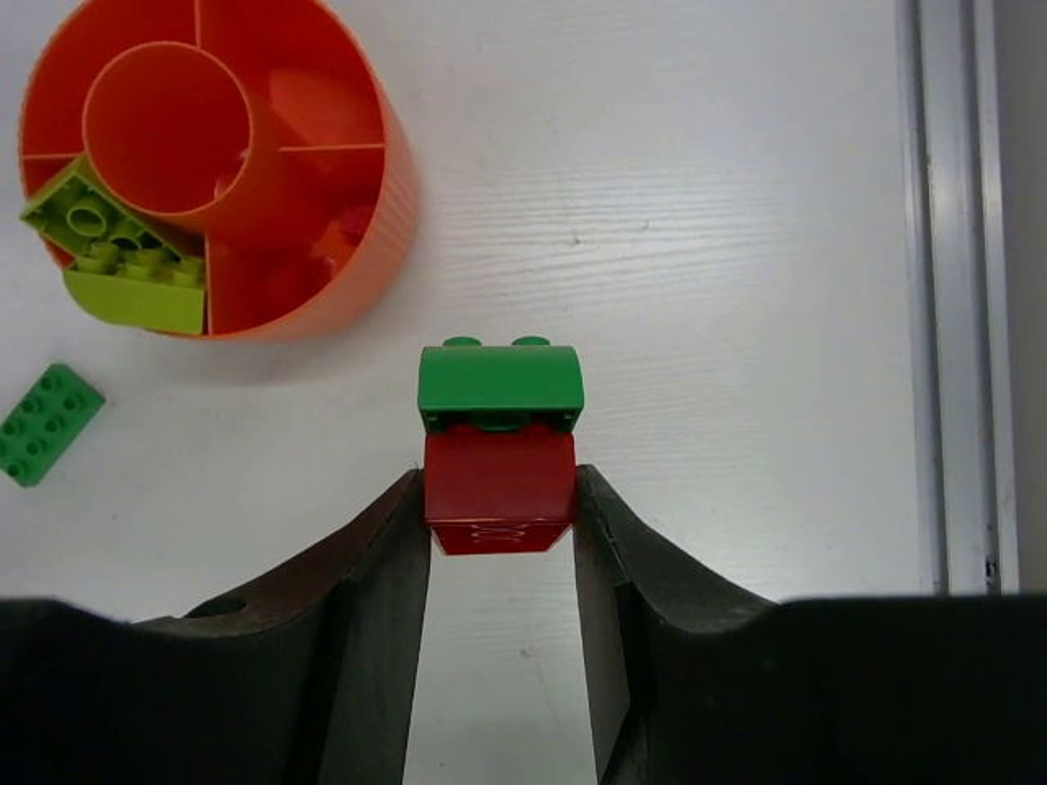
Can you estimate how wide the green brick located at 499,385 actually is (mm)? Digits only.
17
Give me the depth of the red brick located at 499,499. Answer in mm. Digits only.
132
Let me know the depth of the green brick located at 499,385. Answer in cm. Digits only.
12.6
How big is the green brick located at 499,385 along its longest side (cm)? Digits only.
3.2
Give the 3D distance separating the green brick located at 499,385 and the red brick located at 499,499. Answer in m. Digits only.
0.024
